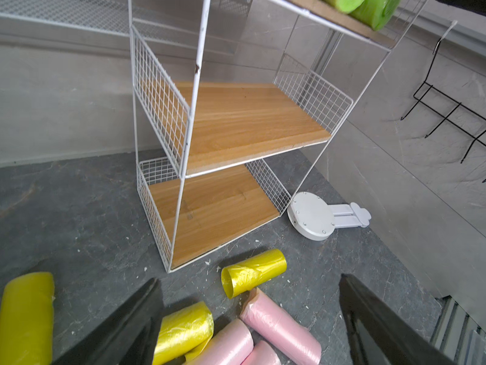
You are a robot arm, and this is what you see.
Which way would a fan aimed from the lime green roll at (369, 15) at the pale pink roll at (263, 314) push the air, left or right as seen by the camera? left
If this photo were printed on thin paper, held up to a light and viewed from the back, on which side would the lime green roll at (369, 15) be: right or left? left
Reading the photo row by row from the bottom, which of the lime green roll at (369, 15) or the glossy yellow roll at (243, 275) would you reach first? the glossy yellow roll
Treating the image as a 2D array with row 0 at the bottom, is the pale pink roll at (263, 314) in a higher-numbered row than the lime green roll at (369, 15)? no
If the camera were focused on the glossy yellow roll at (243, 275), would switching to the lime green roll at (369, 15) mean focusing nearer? yes
